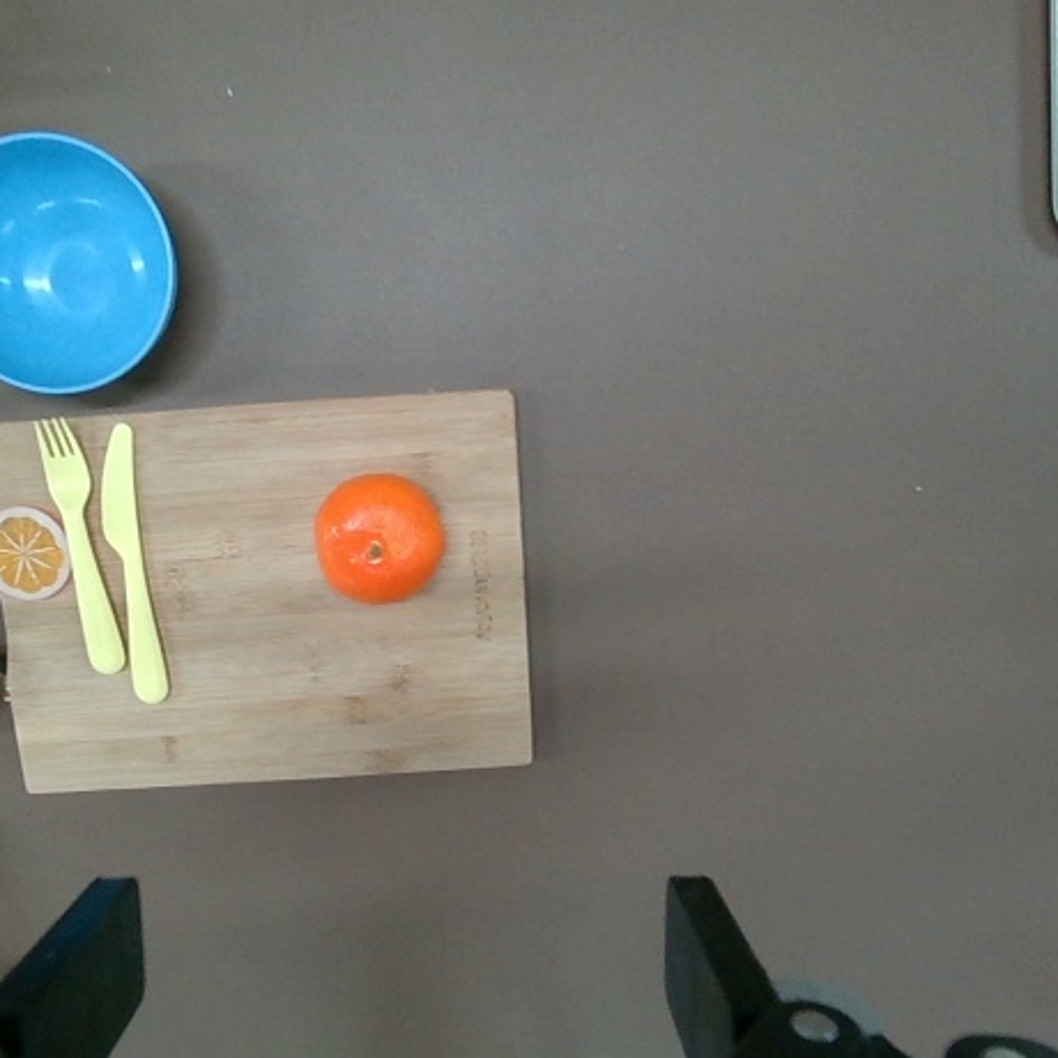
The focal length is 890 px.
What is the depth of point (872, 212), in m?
0.527
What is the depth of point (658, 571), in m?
0.566
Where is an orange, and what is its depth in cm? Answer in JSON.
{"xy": [380, 537], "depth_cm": 49.3}
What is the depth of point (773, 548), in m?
0.564
